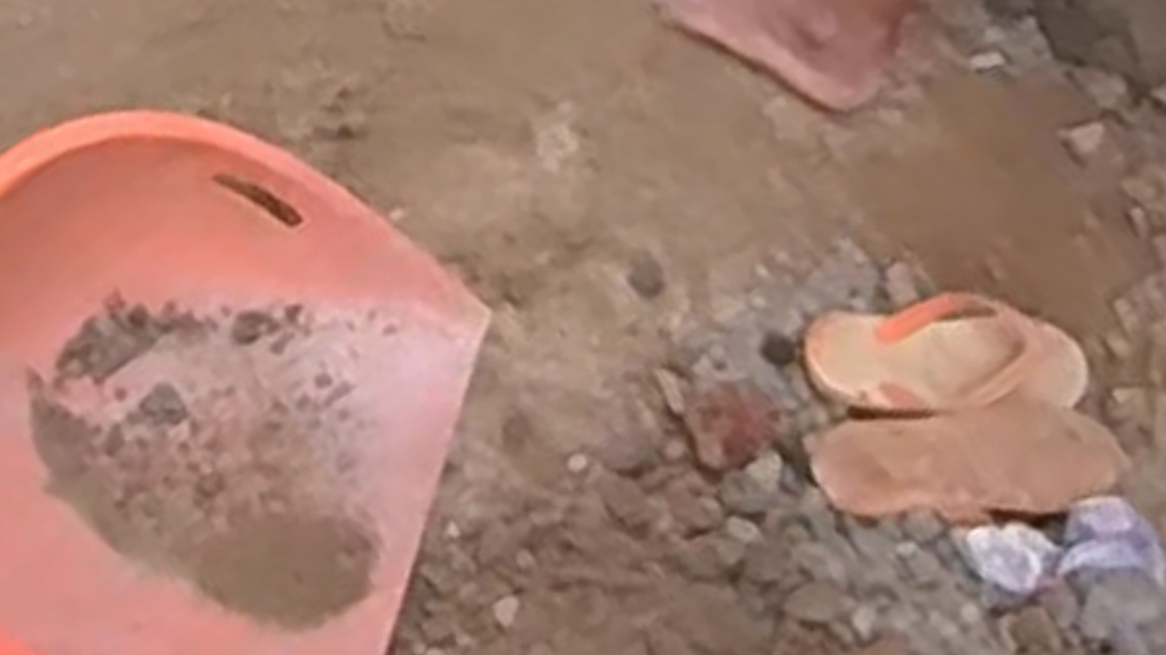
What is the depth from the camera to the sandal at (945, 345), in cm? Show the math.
Opposite edges: (802, 359), (1082, 348)
Physical span parallel to the image plane ≈ 22.6 cm
Span in pixels = √((1082 - 802)² + (359 - 348)²) = 280 px
Focal length ≈ 1800 px
Distance = focal length · physical span / span in pixels = 1800 · 22.6 / 280 = 145.3 cm
